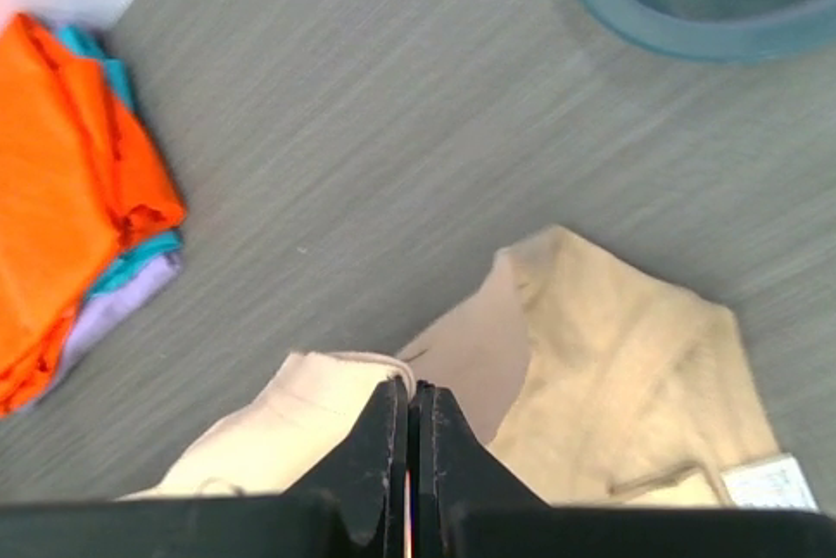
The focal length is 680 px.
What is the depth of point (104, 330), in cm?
52.1
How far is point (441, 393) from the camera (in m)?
0.13
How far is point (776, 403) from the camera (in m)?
0.29
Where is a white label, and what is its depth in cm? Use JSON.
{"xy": [776, 484], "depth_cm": 28.5}
